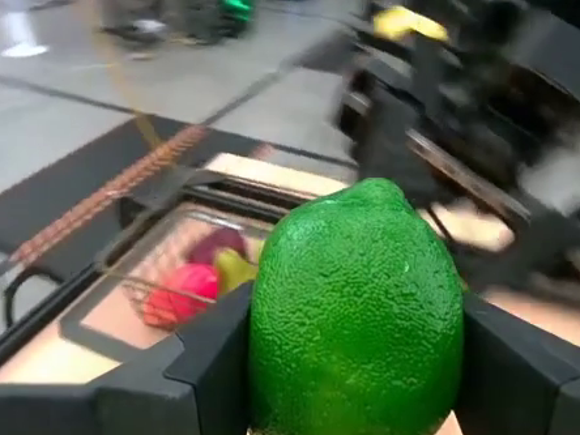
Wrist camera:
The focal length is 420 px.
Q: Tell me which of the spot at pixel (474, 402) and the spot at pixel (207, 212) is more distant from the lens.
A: The spot at pixel (207, 212)
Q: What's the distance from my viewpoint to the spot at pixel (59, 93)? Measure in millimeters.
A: 3364 mm
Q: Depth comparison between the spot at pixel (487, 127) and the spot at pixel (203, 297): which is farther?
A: The spot at pixel (203, 297)
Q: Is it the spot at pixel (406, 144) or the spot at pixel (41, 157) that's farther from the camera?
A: The spot at pixel (41, 157)
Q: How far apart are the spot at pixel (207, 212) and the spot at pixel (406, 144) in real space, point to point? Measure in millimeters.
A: 516 mm
